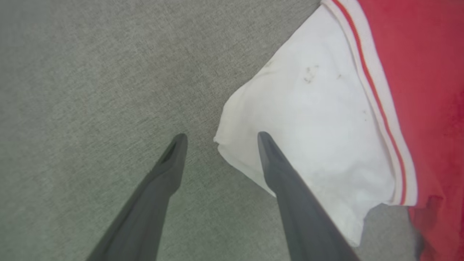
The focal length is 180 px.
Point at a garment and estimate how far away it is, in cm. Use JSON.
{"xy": [302, 102], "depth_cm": 12.0}
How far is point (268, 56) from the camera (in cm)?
12.2
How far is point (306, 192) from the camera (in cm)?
6.6
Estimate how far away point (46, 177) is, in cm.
11.2
